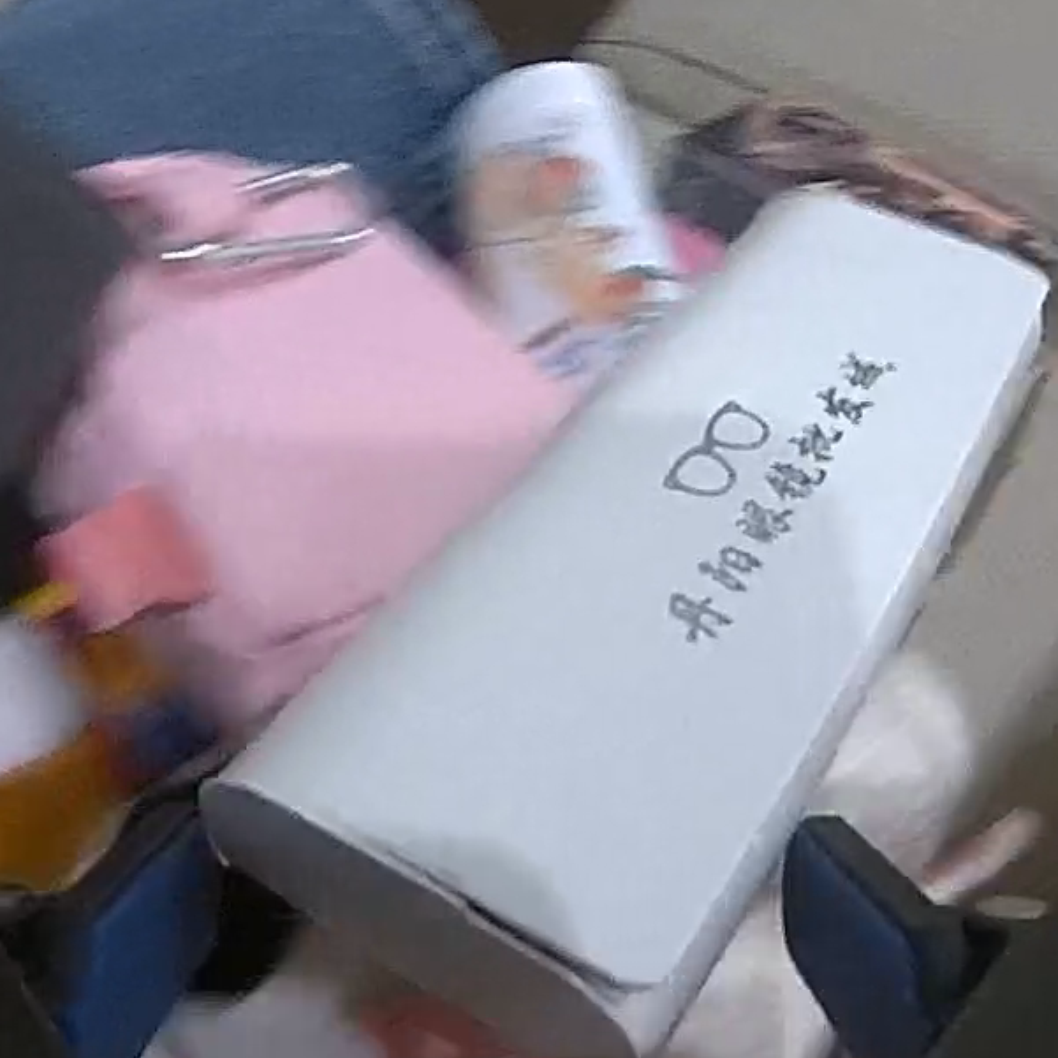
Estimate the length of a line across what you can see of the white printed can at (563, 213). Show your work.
Physical span ≈ 4.4 cm
Endpoints: (465, 243), (655, 185)
Apparent span = √((655 - 465)² + (243 - 185)²) = 199 px
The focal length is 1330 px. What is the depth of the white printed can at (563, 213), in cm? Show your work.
Distance = focal length · physical span / apparent span = 1330 · 4.4 / 199 = 29.4 cm
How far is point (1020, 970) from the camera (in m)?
0.085
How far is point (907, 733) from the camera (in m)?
0.211
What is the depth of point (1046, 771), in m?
0.254
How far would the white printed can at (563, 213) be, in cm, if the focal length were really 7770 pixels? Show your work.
Distance = focal length · physical span / apparent span = 7770 · 4.4 / 199 = 171.8 cm
